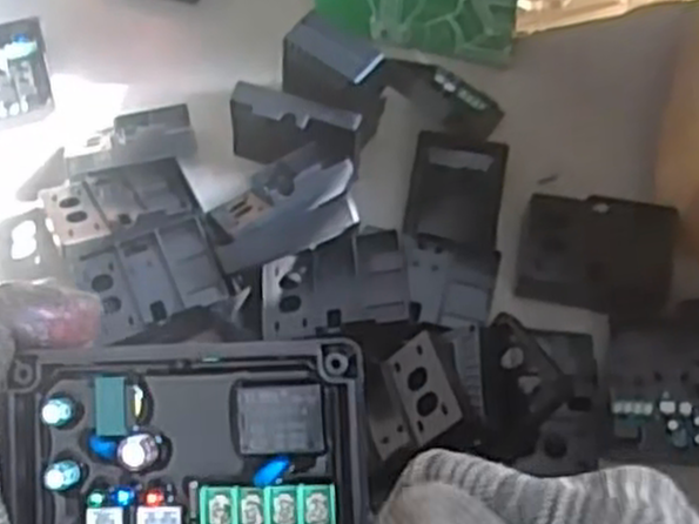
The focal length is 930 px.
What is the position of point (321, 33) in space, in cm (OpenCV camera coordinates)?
(-2.6, -20.2, 82.8)

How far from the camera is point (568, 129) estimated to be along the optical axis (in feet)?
3.101

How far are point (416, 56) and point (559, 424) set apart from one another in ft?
1.342

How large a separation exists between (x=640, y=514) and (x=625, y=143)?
76.4cm

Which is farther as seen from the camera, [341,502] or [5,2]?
[5,2]

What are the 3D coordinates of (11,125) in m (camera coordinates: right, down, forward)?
(-0.337, -0.137, 0.897)

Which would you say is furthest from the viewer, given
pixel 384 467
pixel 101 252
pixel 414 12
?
pixel 414 12

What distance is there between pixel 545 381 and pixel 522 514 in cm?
53.1

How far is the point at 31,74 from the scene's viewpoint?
917mm

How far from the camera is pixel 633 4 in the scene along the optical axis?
0.675 metres

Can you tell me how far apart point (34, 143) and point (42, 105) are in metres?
0.044

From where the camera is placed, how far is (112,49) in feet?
3.130

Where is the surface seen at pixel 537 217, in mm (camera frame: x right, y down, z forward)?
(165, -39, 852)

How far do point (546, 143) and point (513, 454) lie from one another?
34.3 cm

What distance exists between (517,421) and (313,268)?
0.685 ft

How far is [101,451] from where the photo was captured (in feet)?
0.710

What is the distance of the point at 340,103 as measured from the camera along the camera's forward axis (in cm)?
84.2

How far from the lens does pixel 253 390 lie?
0.689ft

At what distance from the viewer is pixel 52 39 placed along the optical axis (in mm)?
943

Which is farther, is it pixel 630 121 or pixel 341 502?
pixel 630 121

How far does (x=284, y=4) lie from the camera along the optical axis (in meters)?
0.995

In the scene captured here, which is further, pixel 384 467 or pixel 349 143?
pixel 349 143

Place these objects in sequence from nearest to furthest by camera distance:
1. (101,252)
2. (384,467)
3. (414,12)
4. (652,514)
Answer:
(652,514), (384,467), (101,252), (414,12)
